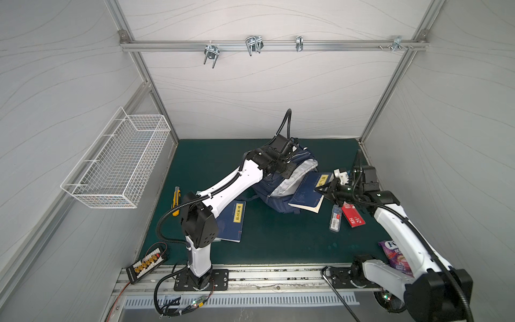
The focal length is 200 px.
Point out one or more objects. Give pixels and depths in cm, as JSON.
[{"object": "green mat", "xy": [190, 157], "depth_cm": 115.9}]
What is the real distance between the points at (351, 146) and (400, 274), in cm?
82.4
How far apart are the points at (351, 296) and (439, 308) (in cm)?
39.1
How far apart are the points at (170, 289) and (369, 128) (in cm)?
128.1
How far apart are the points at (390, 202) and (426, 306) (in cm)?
23.8
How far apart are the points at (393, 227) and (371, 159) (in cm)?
79.8
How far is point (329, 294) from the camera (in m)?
0.729
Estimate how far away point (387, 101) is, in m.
1.037
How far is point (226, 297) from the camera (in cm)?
72.1
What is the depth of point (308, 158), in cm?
83.9
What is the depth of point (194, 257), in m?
0.560
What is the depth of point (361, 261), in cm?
65.9
